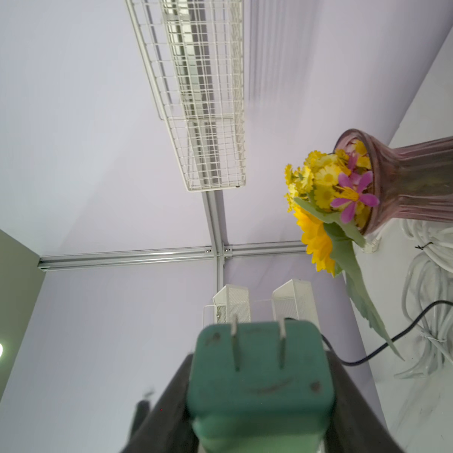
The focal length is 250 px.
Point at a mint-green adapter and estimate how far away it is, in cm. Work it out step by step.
Location: (261, 385)
Edges: (188, 386), (332, 386)
Apparent size = 332 − 188 = 144 px
Actual size ≈ 3.9 cm
Depth = focal length × actual size ÷ apparent size = 250 × 3.9 ÷ 144 = 6.8 cm
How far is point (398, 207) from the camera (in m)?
0.224
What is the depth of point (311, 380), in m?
0.069
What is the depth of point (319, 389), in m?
0.068
